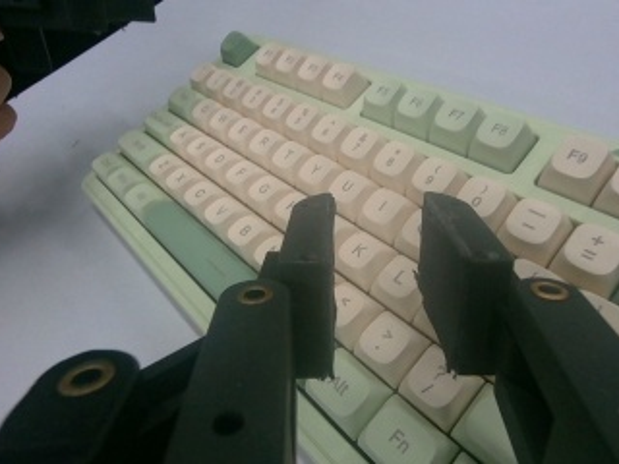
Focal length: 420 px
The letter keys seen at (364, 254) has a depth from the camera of 14.4 cm.
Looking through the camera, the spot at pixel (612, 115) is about 17.7 cm away.
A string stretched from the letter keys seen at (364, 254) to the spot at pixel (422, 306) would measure 2.8 cm.
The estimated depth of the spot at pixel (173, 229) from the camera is 19.1 cm.
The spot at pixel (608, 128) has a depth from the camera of 17.4 cm.
